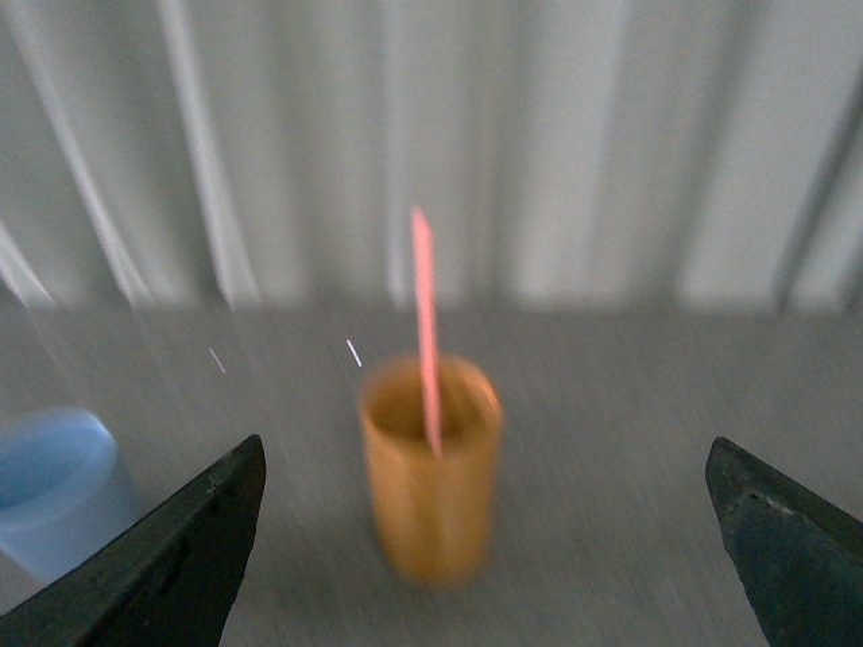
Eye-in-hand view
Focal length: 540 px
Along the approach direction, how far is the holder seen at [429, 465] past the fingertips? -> 136 mm
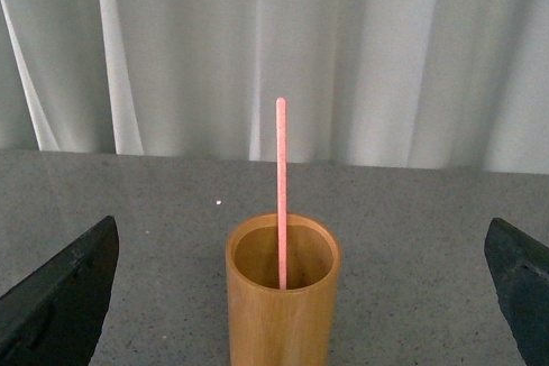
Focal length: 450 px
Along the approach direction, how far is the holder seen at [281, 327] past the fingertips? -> 116 mm
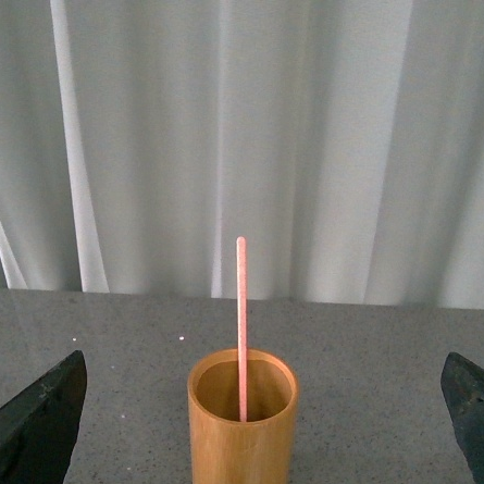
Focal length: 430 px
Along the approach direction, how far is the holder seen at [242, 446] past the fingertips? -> 117 mm
